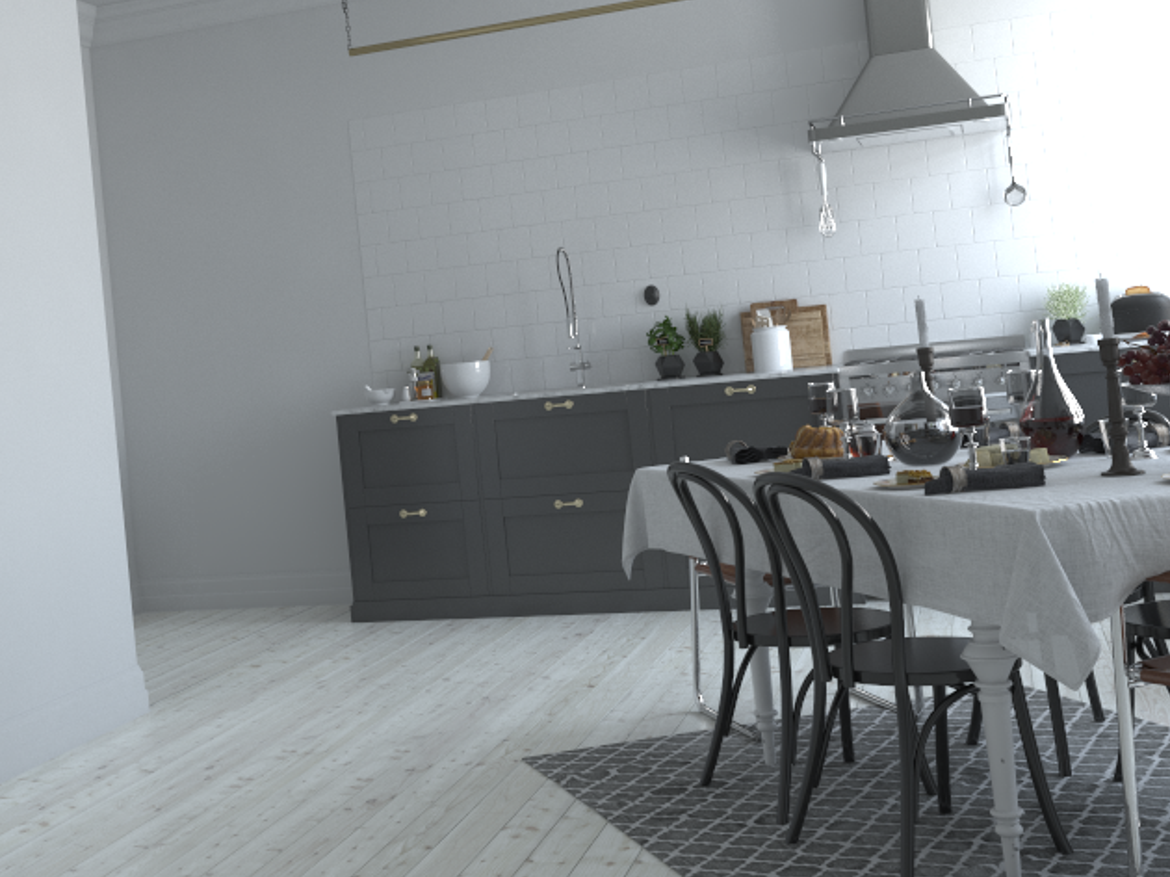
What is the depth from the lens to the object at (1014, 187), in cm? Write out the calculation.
Edges: (1010, 133), (1007, 205)
True size across the line of sight: about 32.3 cm
Size in the image = sqrt((1010 - 1007)^2 + (205 - 133)^2) = 72 px
Focal length: about 1650 px
Distance = focal length * true size / size in the image = 1650 * 32.3 / 72 = 740.2 cm
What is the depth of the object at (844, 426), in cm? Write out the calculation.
Edges: (841, 389), (849, 457)
True size across the line of sight: about 18.1 cm
Size in the image = sqrt((849 - 841)^2 + (457 - 389)^2) = 68 px
Distance = focal length * true size / size in the image = 1650 * 18.1 / 68 = 439.2 cm
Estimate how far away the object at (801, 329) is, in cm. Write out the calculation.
Edges: (740, 335), (830, 336)
True size across the line of sight: about 43.0 cm
Size in the image = sqrt((830 - 740)^2 + (336 - 335)^2) = 90 px
Distance = focal length * true size / size in the image = 1650 * 43.0 / 90 = 788.3 cm
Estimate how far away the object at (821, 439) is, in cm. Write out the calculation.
Edges: (789, 445), (845, 443)
True size across the line of sight: about 16.4 cm
Size in the image = sqrt((845 - 789)^2 + (445 - 443)^2) = 56 px
Distance = focal length * true size / size in the image = 1650 * 16.4 / 56 = 483.2 cm
